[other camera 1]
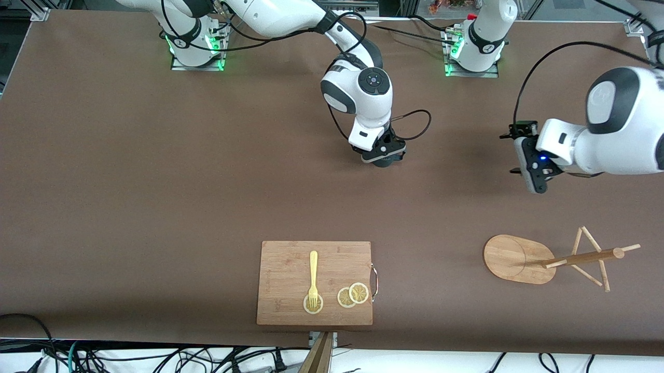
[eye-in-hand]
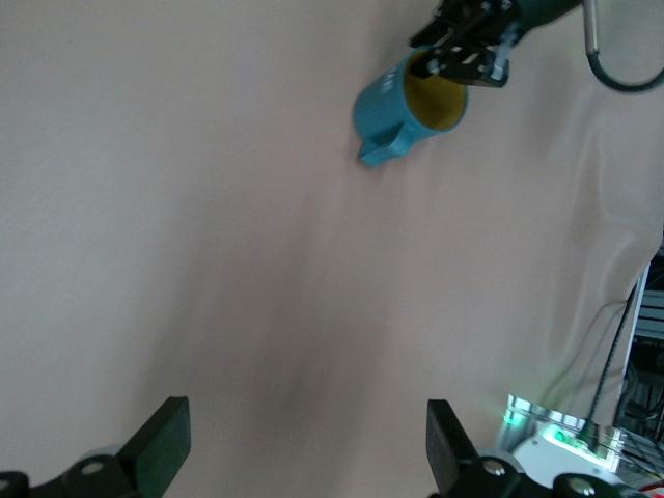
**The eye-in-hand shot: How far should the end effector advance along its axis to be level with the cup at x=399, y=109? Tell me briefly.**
222mm.

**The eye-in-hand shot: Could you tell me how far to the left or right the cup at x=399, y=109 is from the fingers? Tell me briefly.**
Looks like 70mm to the right.

